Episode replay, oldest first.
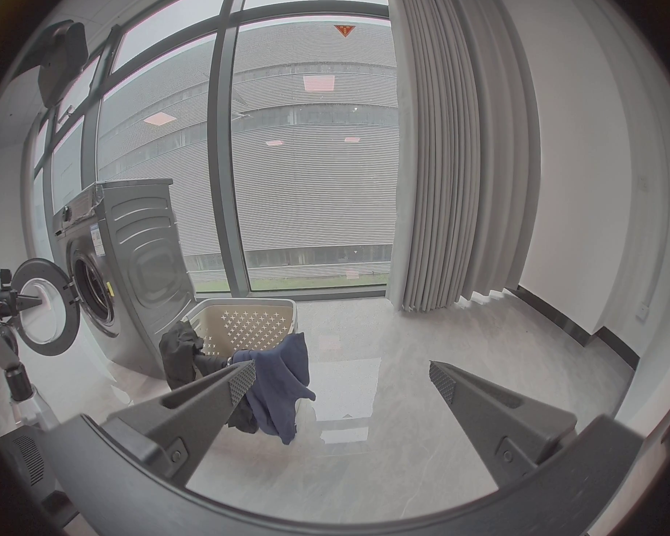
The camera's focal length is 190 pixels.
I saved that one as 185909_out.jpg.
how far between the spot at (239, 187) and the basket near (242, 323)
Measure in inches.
33.2 in
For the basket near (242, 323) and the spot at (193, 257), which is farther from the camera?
the spot at (193, 257)
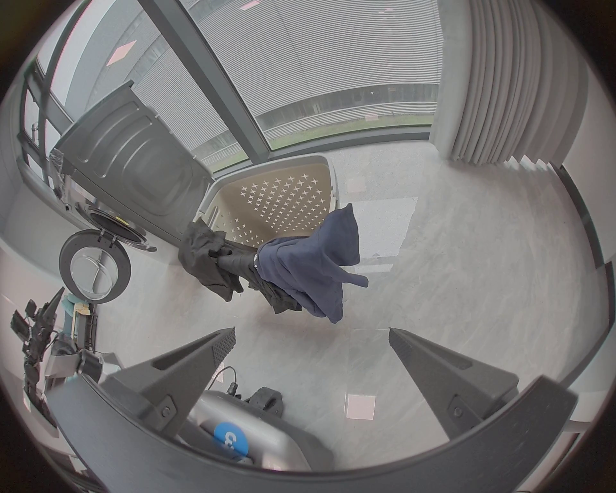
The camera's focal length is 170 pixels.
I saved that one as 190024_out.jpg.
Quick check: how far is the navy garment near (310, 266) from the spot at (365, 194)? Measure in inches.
21.9 in
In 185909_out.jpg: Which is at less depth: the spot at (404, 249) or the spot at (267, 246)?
the spot at (404, 249)
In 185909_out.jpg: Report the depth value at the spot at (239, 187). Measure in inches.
41.2 in
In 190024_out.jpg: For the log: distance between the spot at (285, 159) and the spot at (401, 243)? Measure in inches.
18.5 in
